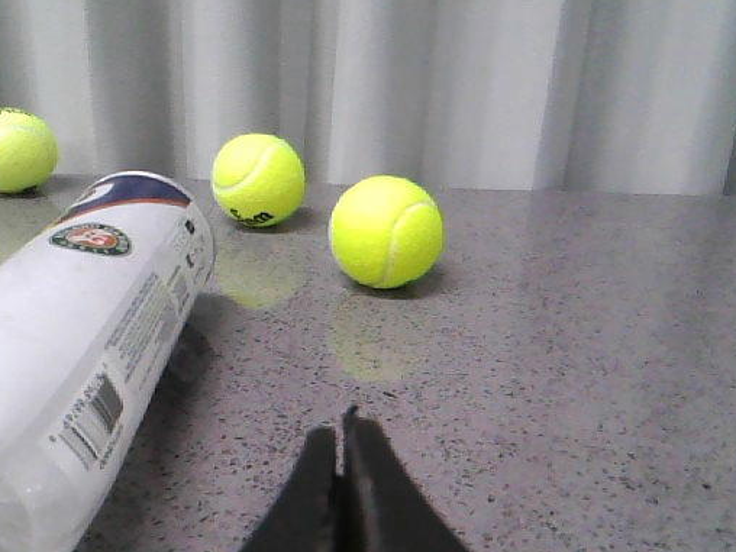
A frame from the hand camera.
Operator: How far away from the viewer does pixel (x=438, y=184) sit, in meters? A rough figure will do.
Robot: 0.69 m.
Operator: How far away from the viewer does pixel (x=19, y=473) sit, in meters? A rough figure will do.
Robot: 0.18 m.
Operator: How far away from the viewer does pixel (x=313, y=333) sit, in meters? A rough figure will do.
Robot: 0.38 m.
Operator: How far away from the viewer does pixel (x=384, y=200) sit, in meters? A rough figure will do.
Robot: 0.41 m.
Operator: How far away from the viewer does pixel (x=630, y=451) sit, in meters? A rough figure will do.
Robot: 0.30 m.
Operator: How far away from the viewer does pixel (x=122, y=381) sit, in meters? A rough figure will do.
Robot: 0.23 m.
